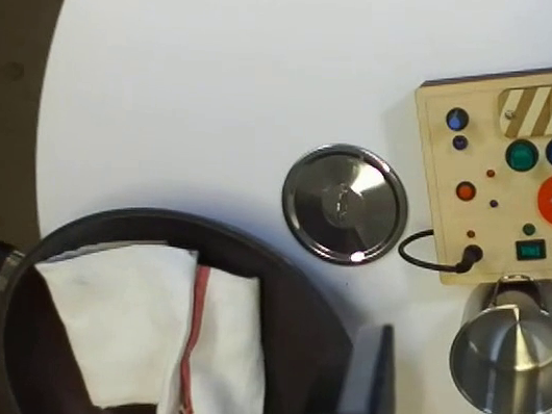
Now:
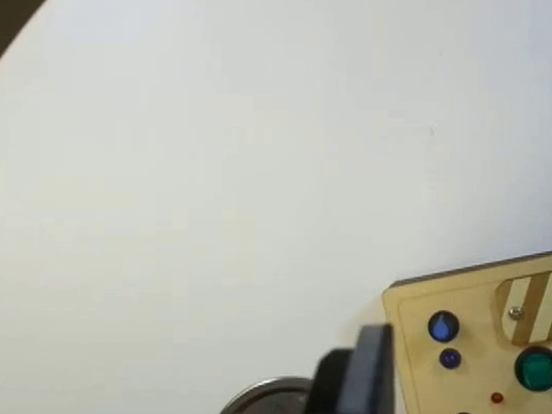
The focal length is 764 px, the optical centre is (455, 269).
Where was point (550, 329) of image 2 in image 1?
[533, 128]
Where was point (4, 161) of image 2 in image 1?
out of view
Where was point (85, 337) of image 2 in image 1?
[196, 100]
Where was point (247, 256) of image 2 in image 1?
[316, 49]
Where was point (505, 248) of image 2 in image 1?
[511, 61]
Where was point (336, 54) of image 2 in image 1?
out of view
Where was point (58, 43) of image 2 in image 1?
out of view
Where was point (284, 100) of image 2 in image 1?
out of view
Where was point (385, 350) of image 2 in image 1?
on the gripper
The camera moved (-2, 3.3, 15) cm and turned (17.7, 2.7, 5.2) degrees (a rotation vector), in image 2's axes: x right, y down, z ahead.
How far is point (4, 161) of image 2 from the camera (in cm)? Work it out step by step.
Match in image 1: out of view, so can't triangulate
Estimated depth: about 42.9 cm
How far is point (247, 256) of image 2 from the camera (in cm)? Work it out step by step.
Match in image 1: (316, 49)
Lens distortion: small
Corrected for the turn = (316, 49) rotated by (-17.7, -2.7, -5.2) degrees = (276, 304)
Shift in y = 304 - 256 = 48 px
Pixels from centre = 304 - 269 = 35 px
Depth = (focal length * move down - pixels from centre * move ahead) / shift = (764 * 3.3 - 35 * 15) / 48 = (2521.2 - 525) / 48 = 1996.2 / 48 = 41.6 cm
